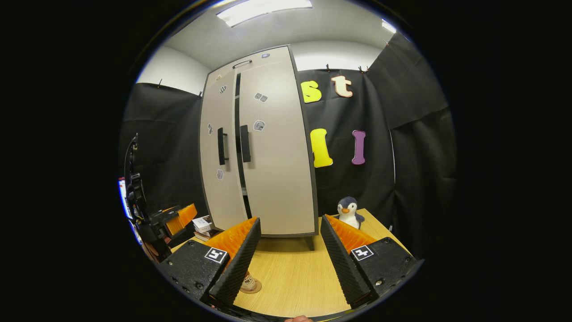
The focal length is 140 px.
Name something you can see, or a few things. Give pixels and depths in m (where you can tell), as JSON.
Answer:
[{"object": "table", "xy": [291, 277]}, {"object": "penguin toy", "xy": [349, 211], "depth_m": 0.515}]

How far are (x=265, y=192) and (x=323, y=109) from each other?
0.790 meters

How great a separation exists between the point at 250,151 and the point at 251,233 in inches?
14.00

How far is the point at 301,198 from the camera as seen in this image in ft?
1.363

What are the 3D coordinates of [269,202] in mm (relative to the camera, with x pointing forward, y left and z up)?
(434, 56, -114)

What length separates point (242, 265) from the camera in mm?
74

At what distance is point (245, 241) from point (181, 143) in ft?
4.040

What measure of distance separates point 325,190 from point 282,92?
763 mm

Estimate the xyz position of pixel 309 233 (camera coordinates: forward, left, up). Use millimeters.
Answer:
(412, -80, -240)

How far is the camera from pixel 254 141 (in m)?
0.422

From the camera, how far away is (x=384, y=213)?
90.2cm

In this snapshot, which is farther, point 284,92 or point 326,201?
point 326,201

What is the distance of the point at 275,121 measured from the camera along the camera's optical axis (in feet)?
1.328

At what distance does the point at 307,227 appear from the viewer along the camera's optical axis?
16.38 inches

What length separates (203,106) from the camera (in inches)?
19.81

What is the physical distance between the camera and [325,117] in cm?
85.6

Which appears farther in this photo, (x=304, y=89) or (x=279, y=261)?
(x=304, y=89)
